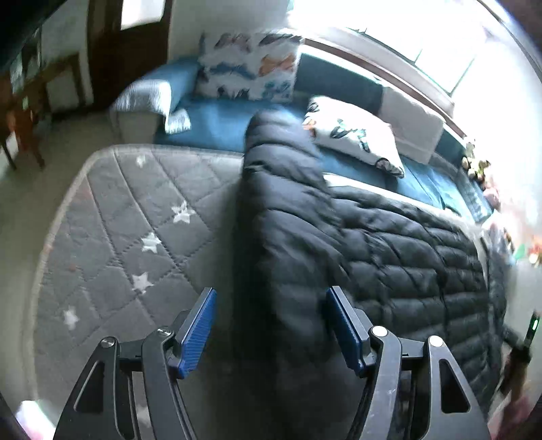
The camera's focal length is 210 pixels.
Q: am i right that the surface at [124, 272] is further from camera than the surface at [411, 161]
A: no
Q: How far is the jacket at [372, 257] from me, looking through this camera?
A: about 8.5 inches
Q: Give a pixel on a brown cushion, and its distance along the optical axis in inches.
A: no brown cushion visible
